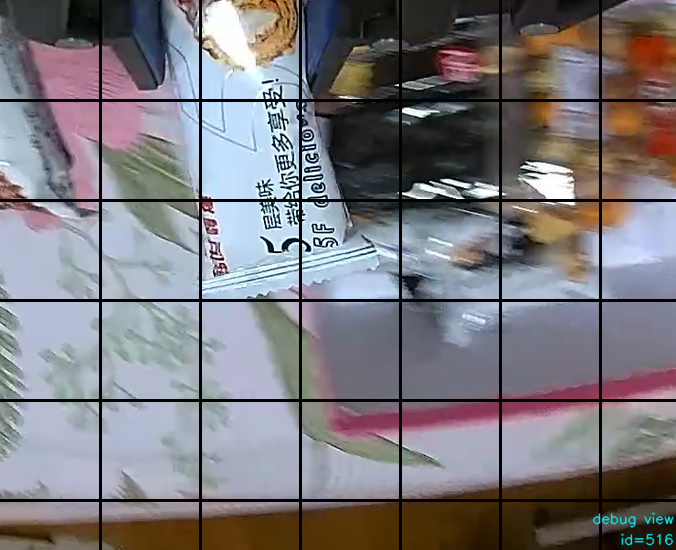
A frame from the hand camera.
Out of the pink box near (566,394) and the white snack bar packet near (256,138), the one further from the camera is the pink box.
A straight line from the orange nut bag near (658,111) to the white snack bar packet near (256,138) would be 224 mm long.
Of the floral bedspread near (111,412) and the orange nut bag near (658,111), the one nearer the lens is the orange nut bag.
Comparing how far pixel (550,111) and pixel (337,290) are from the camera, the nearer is pixel (550,111).
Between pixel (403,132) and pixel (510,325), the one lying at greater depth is pixel (510,325).
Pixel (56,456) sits 500 mm from the camera.
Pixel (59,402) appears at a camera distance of 462 mm.
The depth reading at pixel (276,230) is 164 mm.
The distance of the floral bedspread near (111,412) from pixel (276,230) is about 357 mm.
